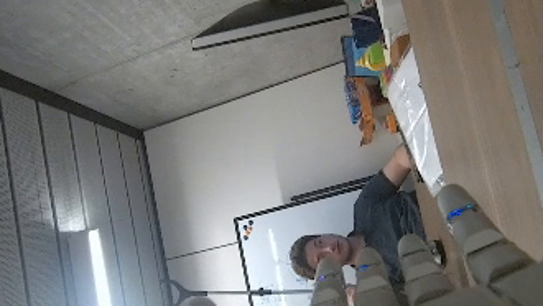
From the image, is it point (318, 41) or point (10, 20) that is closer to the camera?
point (10, 20)

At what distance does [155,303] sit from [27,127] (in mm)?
1188

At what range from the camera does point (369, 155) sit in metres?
2.301

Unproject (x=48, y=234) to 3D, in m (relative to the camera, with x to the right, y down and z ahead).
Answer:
(-1.052, 0.359, 1.684)

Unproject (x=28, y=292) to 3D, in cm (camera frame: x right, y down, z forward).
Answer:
(-104.2, 55.0, 149.3)

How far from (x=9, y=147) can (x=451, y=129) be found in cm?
182.7

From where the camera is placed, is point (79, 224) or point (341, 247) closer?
point (341, 247)

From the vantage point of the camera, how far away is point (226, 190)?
2.475m

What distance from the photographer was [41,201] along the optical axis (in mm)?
1705

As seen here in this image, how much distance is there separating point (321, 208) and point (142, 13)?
1211 millimetres

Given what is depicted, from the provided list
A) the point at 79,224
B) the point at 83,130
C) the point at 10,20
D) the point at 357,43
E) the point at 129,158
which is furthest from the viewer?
the point at 129,158

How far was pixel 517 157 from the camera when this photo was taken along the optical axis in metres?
0.264

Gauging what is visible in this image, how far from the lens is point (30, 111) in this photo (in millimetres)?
1814

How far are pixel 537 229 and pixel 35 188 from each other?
1.939 m

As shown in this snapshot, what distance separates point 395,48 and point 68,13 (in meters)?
1.318

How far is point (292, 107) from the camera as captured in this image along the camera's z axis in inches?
97.35

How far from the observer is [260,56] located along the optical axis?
7.099ft

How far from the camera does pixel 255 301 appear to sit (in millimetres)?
2007

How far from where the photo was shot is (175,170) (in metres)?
2.600

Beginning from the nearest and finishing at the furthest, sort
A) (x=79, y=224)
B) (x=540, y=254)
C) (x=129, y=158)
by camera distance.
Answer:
(x=540, y=254) < (x=79, y=224) < (x=129, y=158)

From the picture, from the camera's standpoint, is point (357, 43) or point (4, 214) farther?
point (4, 214)

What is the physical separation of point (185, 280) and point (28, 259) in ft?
3.465

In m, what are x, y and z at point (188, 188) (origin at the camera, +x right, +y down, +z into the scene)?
(-0.581, 0.240, 2.546)
